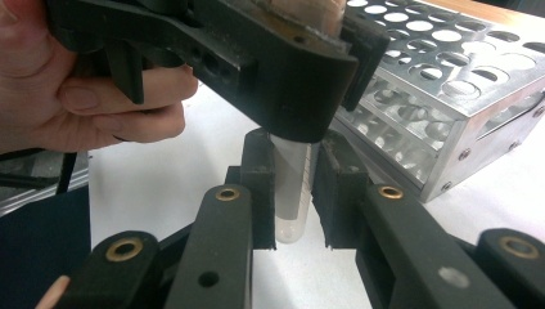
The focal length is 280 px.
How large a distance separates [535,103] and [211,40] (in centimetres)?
20.4

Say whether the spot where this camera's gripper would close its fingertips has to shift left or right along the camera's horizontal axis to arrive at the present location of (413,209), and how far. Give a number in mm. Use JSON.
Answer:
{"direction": "right", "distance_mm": 25}

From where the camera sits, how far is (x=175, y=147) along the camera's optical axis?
254 millimetres

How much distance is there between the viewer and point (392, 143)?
0.198 meters

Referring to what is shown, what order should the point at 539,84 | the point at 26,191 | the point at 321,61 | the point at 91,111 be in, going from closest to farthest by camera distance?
1. the point at 321,61
2. the point at 91,111
3. the point at 539,84
4. the point at 26,191

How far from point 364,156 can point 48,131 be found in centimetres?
20.6

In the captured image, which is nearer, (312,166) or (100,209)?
(312,166)

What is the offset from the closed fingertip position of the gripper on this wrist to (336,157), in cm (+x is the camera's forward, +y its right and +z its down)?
(-3.0, 1.0, -0.6)

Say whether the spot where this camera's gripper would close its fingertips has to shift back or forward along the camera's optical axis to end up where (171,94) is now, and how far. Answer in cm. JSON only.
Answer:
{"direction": "forward", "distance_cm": 2.4}

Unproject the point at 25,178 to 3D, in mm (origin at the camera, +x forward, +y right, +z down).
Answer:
(1071, -954, 93)

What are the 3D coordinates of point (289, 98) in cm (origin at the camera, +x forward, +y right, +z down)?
(6.7, 0.4, -1.3)

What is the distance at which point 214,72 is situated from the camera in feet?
0.243

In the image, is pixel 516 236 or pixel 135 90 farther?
pixel 135 90

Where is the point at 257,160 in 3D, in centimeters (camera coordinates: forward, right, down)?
(8.2, -0.4, 0.2)

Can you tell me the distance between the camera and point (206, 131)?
0.265 metres

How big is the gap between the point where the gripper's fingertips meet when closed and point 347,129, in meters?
0.144

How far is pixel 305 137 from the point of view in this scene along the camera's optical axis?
0.075 metres

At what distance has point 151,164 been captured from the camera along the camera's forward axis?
9.54 inches

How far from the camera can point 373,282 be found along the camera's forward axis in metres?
0.071

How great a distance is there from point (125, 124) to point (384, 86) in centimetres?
15.9

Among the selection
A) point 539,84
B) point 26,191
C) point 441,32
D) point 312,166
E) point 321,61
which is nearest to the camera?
point 321,61

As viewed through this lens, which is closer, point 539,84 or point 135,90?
point 135,90

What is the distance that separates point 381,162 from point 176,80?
0.516ft

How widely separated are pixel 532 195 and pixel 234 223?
0.711 ft

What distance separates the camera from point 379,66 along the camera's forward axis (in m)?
0.175

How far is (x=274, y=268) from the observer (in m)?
0.168

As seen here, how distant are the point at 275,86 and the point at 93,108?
10.2 cm
